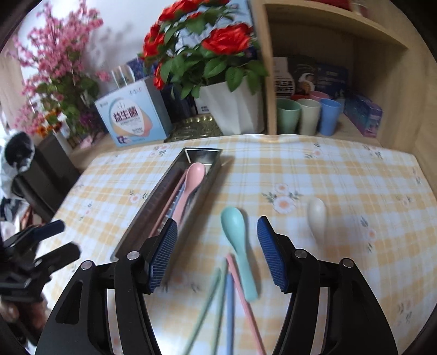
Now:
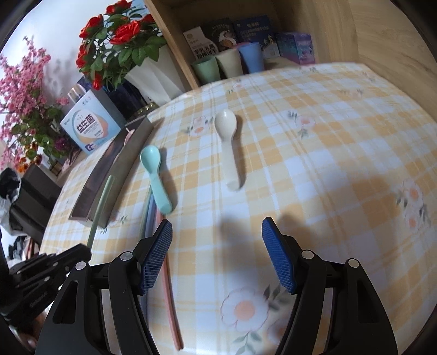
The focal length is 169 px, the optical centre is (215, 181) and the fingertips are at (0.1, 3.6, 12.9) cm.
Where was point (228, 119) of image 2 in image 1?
[320, 216]
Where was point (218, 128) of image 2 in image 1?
[311, 221]
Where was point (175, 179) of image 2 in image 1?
[261, 263]
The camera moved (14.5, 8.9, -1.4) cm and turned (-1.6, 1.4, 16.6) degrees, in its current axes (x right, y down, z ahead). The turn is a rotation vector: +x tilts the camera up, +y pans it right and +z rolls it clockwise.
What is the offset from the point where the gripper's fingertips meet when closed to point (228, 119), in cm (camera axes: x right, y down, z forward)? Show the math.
In image 1: (320, 216)
Lens distortion: too large to triangulate
Estimated depth ≈ 24.5 cm
Right of the camera ≈ 1.9 cm
Down from the camera ≈ -9.4 cm
From the fingertips = (right, down, depth) - fingertips = (1.9, -9.4, 24.5) - (0.1, 3.6, 12.9) = (1.8, -13.0, 11.6) cm
Between the fingers? no
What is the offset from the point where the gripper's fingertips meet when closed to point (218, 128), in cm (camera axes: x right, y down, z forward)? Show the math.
In image 1: (311, 221)
Lens distortion: too large to triangulate
Estimated depth ≈ 24.7 cm
Right of the camera ≈ 0.4 cm
Down from the camera ≈ -8.1 cm
From the fingertips = (right, down, depth) - fingertips = (0.4, -8.1, 24.7) - (0.1, 3.6, 12.9) = (0.3, -11.7, 11.8) cm
Between the fingers? no
